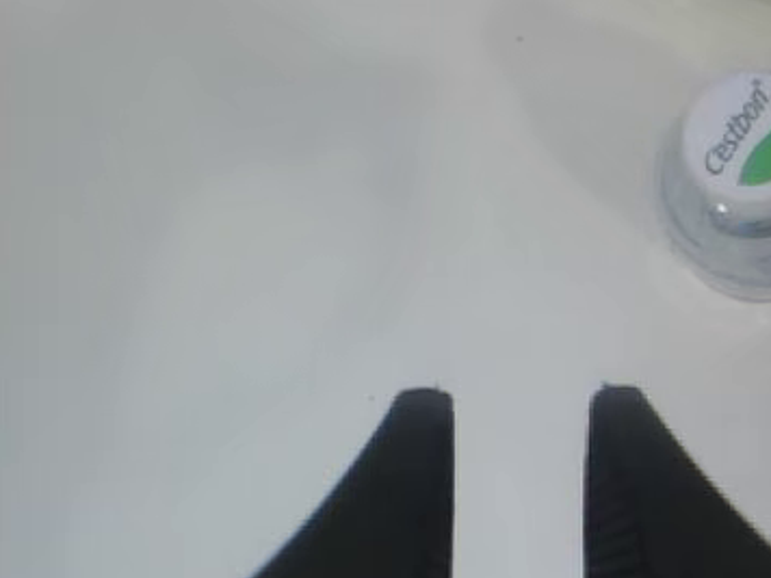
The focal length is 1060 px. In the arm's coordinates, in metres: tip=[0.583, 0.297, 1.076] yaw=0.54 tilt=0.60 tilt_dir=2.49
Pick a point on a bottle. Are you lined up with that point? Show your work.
Bottle: pixel (763, 187)
Spot straight below the gripper: (697, 411)
Offset right in the picture ~ 0.028 m
Offset up in the picture ~ 0.053 m
Picture right, in the arm's axes = (cos(yaw), sin(yaw)) = (cos(0.54), sin(0.54)) = (0.858, 0.514)
Picture up, in the arm's axes = (-sin(yaw), cos(yaw)) = (-0.514, 0.858)
Move = offset right * picture right + offset up * picture up = 0.028 * (0.858, 0.514) + 0.053 * (-0.514, 0.858) = (-0.003, 0.060) m
Goal = tip + move = (0.583, 0.297) + (-0.003, 0.060) = (0.580, 0.357) m
Length of the move = sqrt((-0.003)**2 + 0.060**2) = 0.060 m
Lined up (within 0.02 m)? 0.060 >= 0.02, so no
